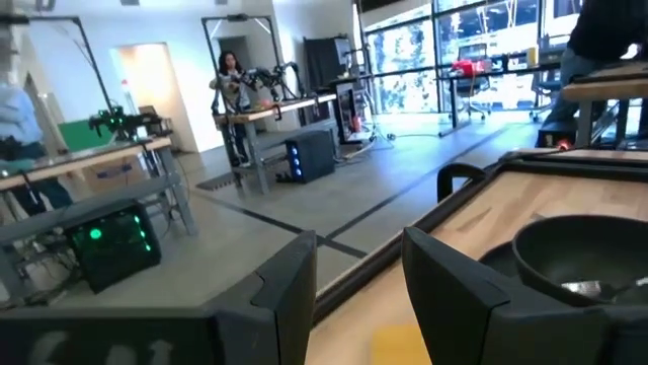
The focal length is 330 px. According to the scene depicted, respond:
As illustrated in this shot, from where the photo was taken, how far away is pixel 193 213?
3.065m

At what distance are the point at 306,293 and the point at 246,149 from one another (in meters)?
3.414

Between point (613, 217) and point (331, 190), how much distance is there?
2.721m

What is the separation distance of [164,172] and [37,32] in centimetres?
236.4

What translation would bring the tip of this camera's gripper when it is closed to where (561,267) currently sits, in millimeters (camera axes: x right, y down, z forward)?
(233, 65, 227)

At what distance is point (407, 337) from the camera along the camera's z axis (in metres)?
0.309

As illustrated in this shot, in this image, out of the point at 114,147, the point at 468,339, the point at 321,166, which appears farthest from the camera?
the point at 321,166

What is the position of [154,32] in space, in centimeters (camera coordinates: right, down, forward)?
(-227.8, -201.5, 427.9)

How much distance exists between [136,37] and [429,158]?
3948mm

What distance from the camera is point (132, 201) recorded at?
2.194 meters

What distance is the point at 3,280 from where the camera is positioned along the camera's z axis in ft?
6.338

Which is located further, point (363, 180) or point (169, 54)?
point (169, 54)

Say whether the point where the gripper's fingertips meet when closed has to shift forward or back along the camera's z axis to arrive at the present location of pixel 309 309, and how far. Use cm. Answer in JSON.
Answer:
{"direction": "back", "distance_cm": 2.2}

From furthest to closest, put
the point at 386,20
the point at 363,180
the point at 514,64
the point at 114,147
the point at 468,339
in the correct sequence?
the point at 386,20, the point at 514,64, the point at 363,180, the point at 114,147, the point at 468,339

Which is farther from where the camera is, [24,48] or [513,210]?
[24,48]

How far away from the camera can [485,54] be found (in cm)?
432.7

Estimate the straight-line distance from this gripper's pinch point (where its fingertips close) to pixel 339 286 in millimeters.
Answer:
311

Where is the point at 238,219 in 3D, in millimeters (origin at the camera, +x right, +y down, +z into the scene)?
(-747, 281, 2758)

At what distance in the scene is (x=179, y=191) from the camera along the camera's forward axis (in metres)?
2.477

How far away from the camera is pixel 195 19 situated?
4.523 m

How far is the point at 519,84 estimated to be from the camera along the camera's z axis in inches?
161.94

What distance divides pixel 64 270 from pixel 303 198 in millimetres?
1839

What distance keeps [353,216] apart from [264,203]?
96.8 centimetres

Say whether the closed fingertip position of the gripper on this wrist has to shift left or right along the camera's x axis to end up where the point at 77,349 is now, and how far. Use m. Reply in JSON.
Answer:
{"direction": "left", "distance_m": 0.038}

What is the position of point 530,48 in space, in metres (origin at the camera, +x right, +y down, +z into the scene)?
(2.331, -1.583, 3.729)

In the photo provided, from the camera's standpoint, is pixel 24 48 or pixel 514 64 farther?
pixel 514 64

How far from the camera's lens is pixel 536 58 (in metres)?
3.727
